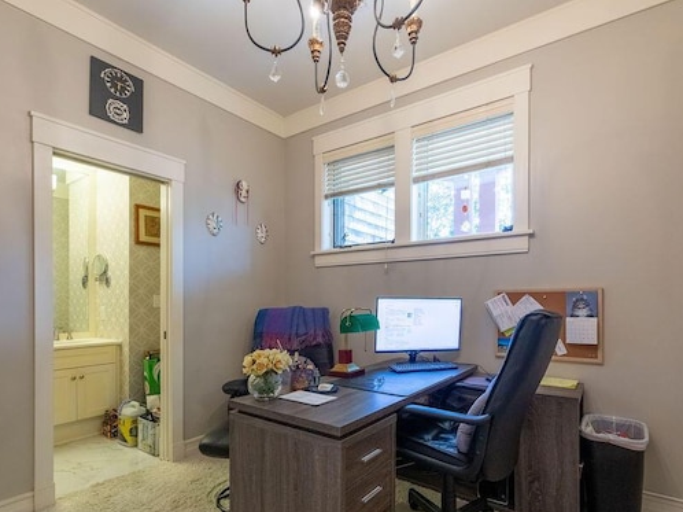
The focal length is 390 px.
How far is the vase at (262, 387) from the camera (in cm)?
167.8
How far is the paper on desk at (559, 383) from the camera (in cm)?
223.6
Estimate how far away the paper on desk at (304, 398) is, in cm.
172.0
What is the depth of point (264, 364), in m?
1.67
